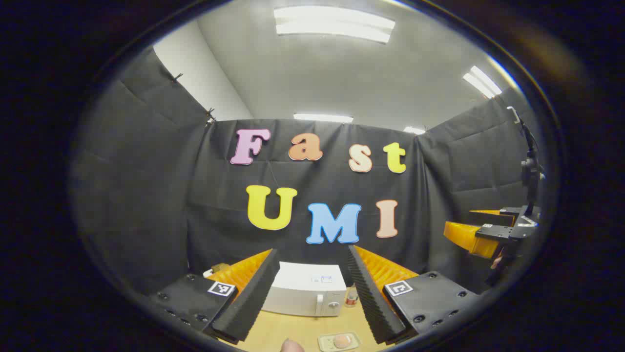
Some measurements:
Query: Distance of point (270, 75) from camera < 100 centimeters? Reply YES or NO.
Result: NO
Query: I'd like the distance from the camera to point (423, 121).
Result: The depth is 275 centimeters.
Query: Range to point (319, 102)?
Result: I'd estimate 297 centimeters.
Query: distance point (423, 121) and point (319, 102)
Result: About 250 centimeters, straight-line.
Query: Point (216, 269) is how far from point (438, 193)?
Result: Estimated: 159 centimeters.
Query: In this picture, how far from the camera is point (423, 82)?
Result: The camera is 165 centimeters from point (423, 82).
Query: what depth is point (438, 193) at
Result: Its depth is about 91 centimeters.
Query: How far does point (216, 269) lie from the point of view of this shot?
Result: It's 59 centimeters away.
